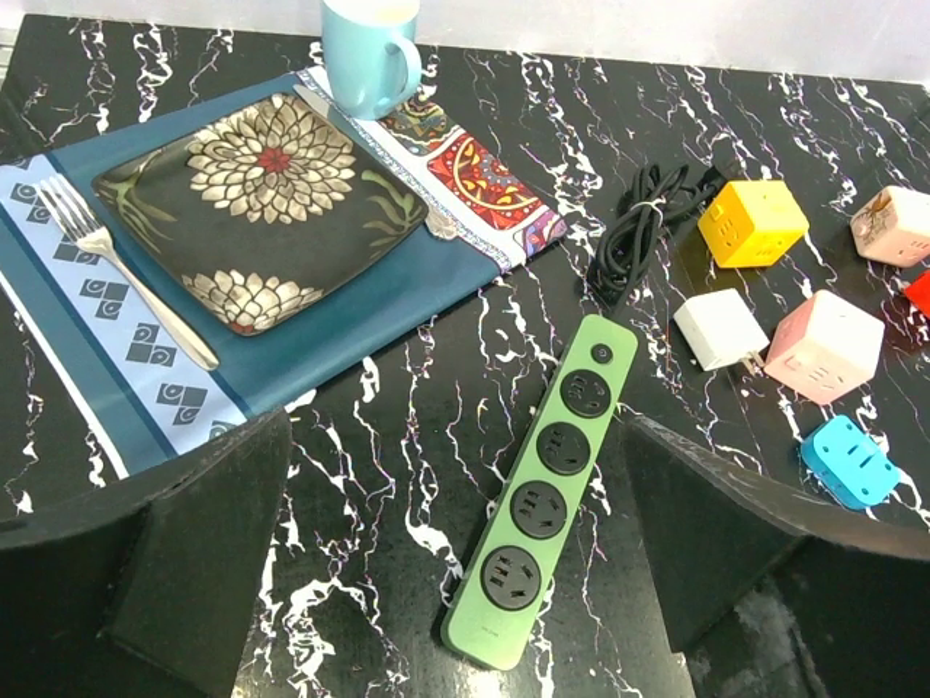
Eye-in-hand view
What's the distance from my viewpoint to the pink block at pixel (824, 349) in centimeters?
43.8
What's the horizontal offset of the pink block at pixel (824, 349) from the tool tip in this view in centimeters? Count left as positive.
-27.9
How far laterally do the gripper fingers have to travel to be aligned with the green power strip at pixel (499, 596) in centimeters? Count left as positive.
-2.0
Is the fingertip distance to the blue plug shorter than 100 centimetres?
Yep.
What's the remaining forward stroke to the green power strip in centimeters?
2.3
